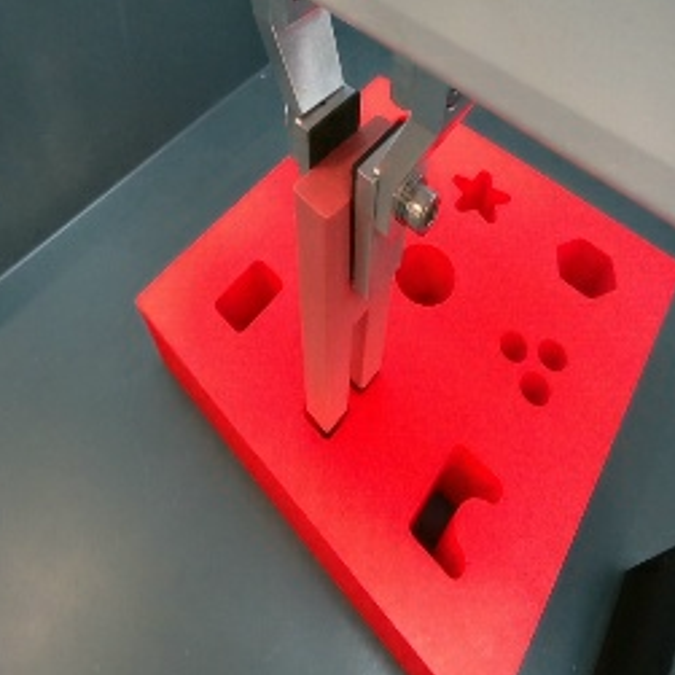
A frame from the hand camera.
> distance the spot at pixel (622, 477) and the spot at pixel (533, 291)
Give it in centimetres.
About 10 cm.
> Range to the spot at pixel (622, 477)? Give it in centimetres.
About 25 cm.
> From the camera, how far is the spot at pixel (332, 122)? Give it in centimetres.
About 12 cm.
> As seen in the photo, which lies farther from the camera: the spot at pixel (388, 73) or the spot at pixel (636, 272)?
The spot at pixel (388, 73).
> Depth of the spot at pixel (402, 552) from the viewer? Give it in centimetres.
About 18 cm.
